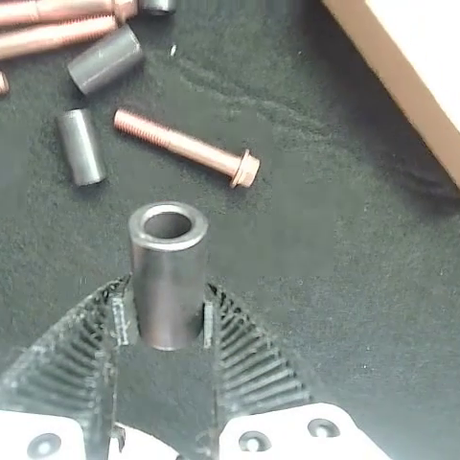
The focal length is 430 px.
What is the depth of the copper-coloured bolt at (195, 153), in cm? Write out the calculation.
True size: about 7.7 cm
Edge pixels: (115, 127), (255, 173)
Size in pixels = sqrt((255 - 115)^2 + (173 - 127)^2) = 147 px
Depth = focal length * true size / size in pixels = 430 * 7.7 / 147 = 22.5 cm
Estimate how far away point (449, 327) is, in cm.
25.5
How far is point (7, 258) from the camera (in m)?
0.243
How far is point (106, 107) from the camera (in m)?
0.226
